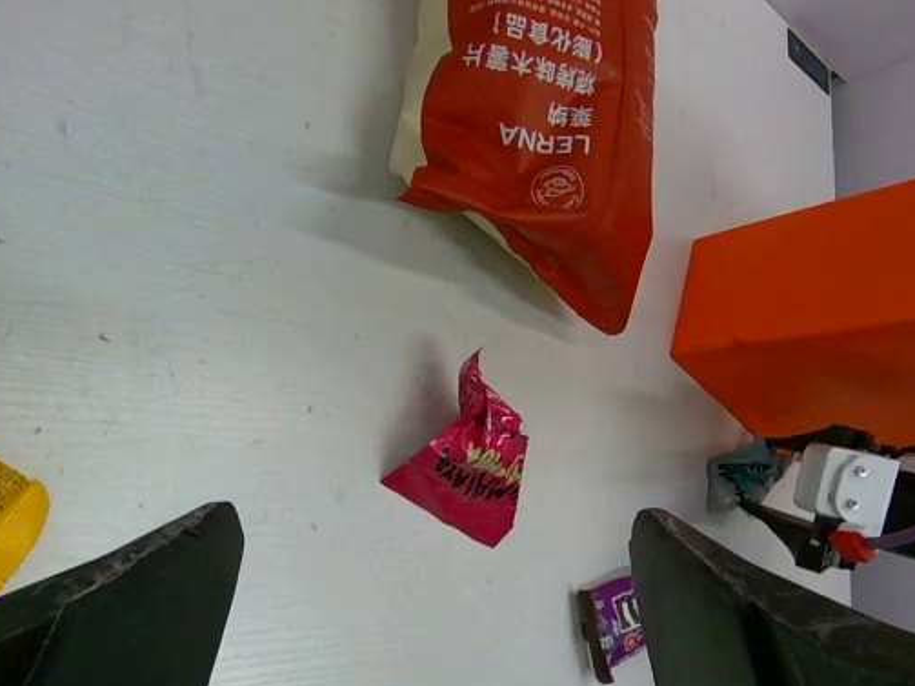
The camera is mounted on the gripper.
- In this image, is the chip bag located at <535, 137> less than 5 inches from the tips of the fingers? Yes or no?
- No
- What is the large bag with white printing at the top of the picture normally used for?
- Holding snack food
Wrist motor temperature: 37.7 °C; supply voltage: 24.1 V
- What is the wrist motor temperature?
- The wrist motor temperature is 37.7 °C.
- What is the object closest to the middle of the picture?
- A small pink pyramid-shaped wrapper
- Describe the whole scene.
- A white surface holds a large red and cream snack bag, a small pink wrapper, a purple packet and part of a yellow object. An orange box-like object stands on the right, near another robot gripper holding something greyish-teal. Two dark gripper fingers reach in from the bottom corners.
